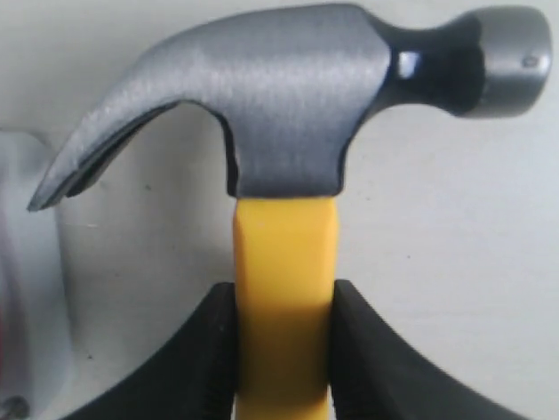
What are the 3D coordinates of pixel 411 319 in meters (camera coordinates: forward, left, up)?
(0.152, -0.045, -0.037)

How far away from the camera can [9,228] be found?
4.80 inches

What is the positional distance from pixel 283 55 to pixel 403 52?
0.023 metres

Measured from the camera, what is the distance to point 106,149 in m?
0.096

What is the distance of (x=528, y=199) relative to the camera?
0.139 metres

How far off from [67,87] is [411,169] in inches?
4.34

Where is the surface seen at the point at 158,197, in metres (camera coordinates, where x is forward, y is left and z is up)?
(0.145, 0.040, 0.004)

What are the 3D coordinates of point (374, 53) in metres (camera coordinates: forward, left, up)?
(0.082, -0.018, 0.029)

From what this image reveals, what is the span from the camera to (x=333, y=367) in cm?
10.6

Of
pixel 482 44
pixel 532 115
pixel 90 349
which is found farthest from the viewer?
pixel 90 349

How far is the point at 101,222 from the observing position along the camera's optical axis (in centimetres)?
14.8

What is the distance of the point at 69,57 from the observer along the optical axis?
13.3 centimetres

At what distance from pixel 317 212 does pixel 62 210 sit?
0.095 metres

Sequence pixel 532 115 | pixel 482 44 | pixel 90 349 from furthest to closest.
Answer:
pixel 90 349 > pixel 532 115 > pixel 482 44

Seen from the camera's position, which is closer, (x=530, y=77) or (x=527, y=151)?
(x=530, y=77)

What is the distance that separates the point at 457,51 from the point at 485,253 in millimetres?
82

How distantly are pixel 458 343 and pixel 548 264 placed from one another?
39mm

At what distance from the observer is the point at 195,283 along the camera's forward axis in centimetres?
15.2

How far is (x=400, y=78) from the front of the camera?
0.282ft

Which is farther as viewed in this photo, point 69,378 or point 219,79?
point 69,378

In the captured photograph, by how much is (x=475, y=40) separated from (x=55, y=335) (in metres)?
0.145

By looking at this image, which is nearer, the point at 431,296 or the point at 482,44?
the point at 482,44

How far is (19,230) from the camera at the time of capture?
0.410 ft
